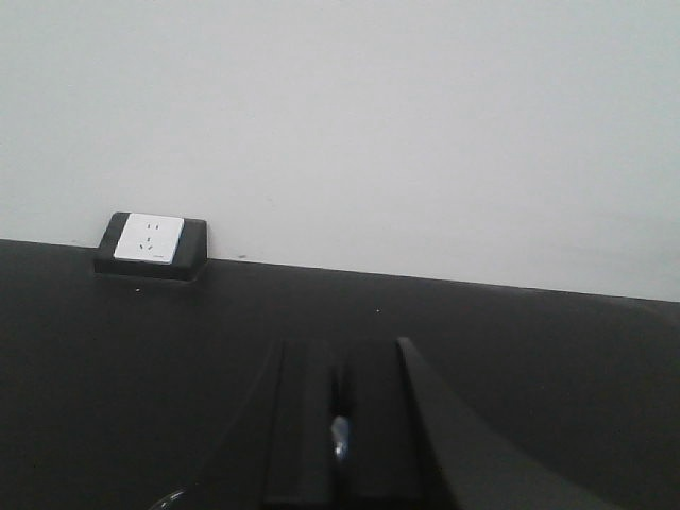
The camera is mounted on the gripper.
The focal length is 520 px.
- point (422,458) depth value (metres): 0.080
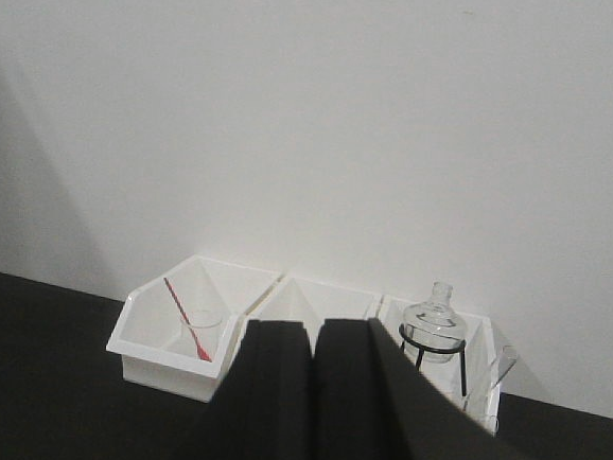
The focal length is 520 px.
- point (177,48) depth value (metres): 0.788
